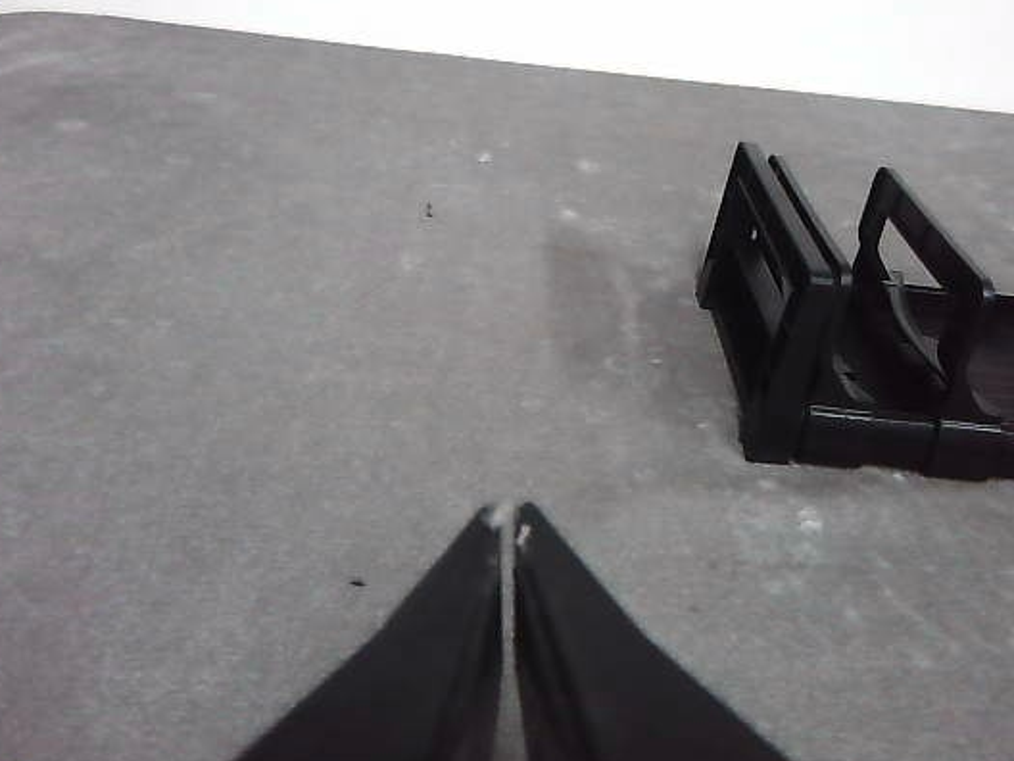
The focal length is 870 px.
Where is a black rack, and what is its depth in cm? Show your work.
Pixel: (947, 379)
Edges: (895, 466), (918, 200)
Span in pixels = √((918 − 895)² + (466 − 200)²) = 267 px
Actual span ≈ 10.4 cm
Distance = focal length × actual span ÷ span in pixels = 870 × 10.4 ÷ 267 = 33.9 cm
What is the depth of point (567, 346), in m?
0.371
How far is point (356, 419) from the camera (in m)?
0.317
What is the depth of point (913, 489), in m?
0.319
